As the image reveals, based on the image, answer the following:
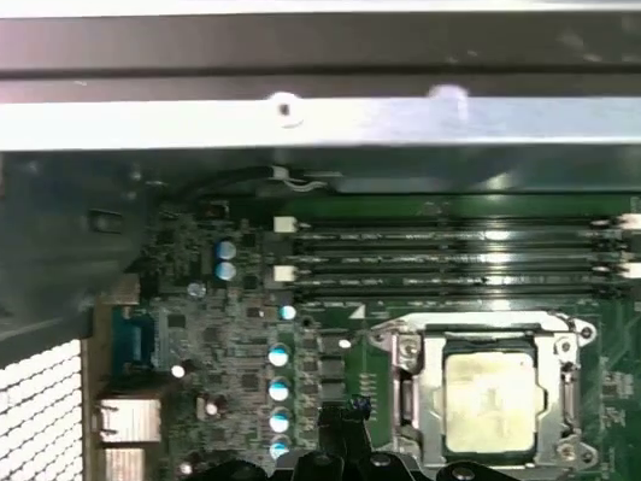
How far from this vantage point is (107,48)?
0.066 metres

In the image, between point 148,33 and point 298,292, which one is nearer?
point 148,33

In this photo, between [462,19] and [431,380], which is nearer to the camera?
[462,19]

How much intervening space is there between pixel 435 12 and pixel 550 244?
0.179 metres

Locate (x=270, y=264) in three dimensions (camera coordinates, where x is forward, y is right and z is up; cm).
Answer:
(21.5, -2.2, -1.1)

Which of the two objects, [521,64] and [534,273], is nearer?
[521,64]

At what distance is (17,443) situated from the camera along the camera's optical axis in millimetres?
138

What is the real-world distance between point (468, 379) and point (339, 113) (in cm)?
17.5

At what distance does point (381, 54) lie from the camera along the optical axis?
0.067m

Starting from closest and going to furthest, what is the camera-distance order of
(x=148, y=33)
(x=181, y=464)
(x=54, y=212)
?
(x=148, y=33) < (x=54, y=212) < (x=181, y=464)

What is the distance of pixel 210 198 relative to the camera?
0.715 feet

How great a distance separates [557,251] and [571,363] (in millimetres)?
51

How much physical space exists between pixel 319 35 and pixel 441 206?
0.163 meters

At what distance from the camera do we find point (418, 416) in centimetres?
21.2

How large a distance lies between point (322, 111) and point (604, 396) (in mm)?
220

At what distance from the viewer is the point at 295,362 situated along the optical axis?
0.217 meters

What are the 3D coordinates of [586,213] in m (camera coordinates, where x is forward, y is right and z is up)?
(0.218, 0.121, 0.012)

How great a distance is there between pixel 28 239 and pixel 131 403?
108mm

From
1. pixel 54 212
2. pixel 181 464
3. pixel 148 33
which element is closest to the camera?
pixel 148 33

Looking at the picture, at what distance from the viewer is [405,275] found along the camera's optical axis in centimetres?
21.8

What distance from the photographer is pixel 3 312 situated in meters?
0.096

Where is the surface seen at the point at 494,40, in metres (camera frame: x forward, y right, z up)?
(0.067, 0.024, 0.028)

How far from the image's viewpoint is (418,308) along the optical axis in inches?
8.58
